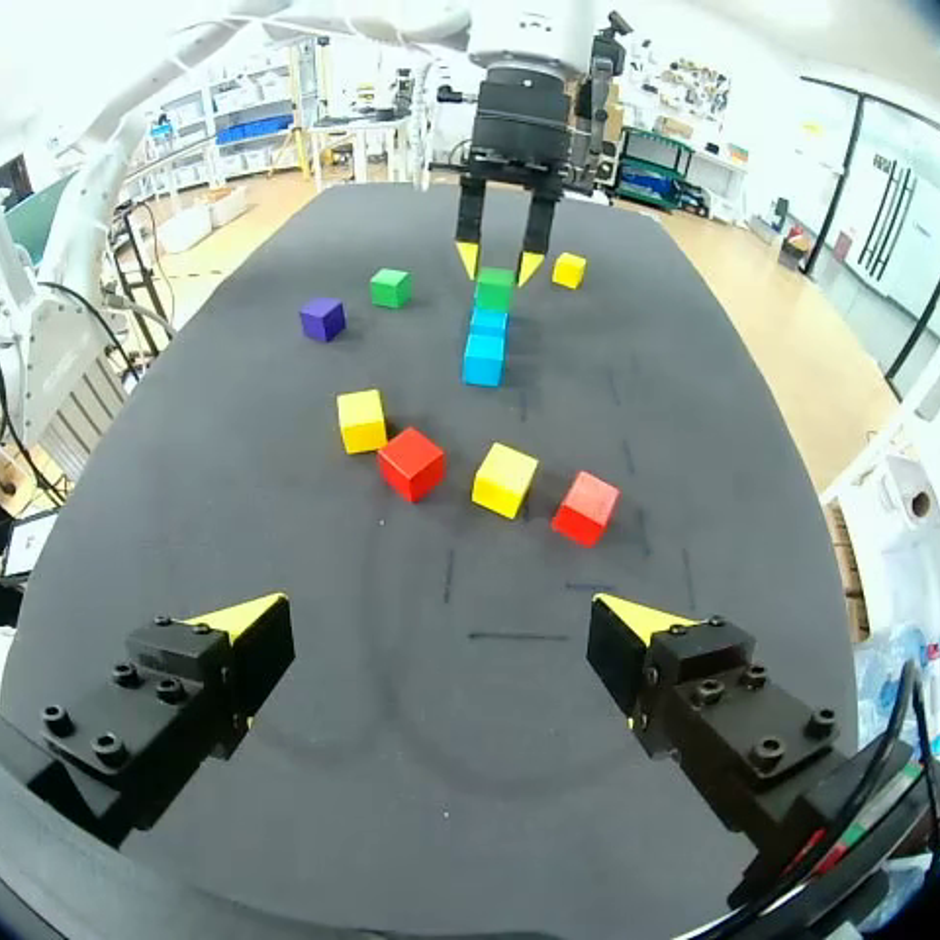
Prompt: To drag a selection box from the center of the purple cube at column 322, row 318 to the center of the red cube at column 584, row 514 in top-origin pixel coordinates, would the y displacement be positive or negative?
Response: Positive.

Prompt: A pointer held at the purple cube at column 322, row 318 should indicate the yellow cube at column 506, row 474. Which way in the image does it aim horizontally, right or left?
Response: Right.

Prompt: Someone ordered these by distance from the lens, farthest first: the green cube at column 392, row 284, then the red cube at column 584, row 514. Is that wrong or correct?
Response: Correct.

Prompt: Which way would a fan aimed from the yellow cube at column 506, row 474 at the purple cube at column 322, row 318 push the air, left or right as seen by the camera?
Response: Left.

Prompt: If the red cube at column 584, row 514 stays put and the green cube at column 392, row 284 is nudged so they separate, which way is the green cube at column 392, row 284 nudged, left or right, as the camera sees it?
Response: Left.

Prompt: If you number the objects in this photo along a horizontal line so that the red cube at column 584, row 514 gets a larger number than the green cube at column 392, row 284, do you start counting from the right or left?
Response: Left.

